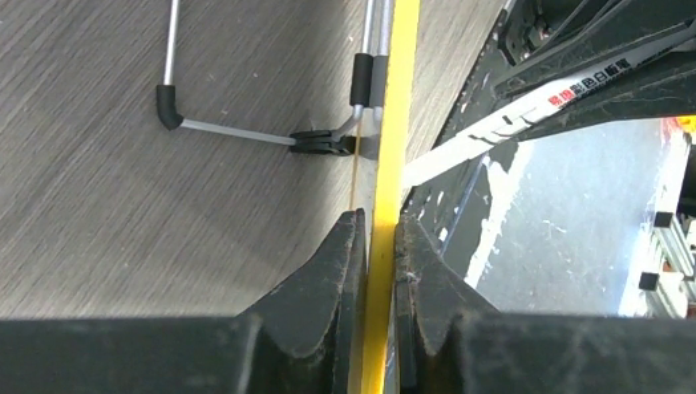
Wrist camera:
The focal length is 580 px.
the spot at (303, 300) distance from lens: 8.9 cm
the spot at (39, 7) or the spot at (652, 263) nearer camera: the spot at (39, 7)
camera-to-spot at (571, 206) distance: 69.7 cm
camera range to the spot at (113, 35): 31.5 cm
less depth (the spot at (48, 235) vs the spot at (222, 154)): the spot at (48, 235)
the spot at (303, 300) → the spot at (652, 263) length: 95.1 cm
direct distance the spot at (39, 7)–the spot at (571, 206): 60.3 cm
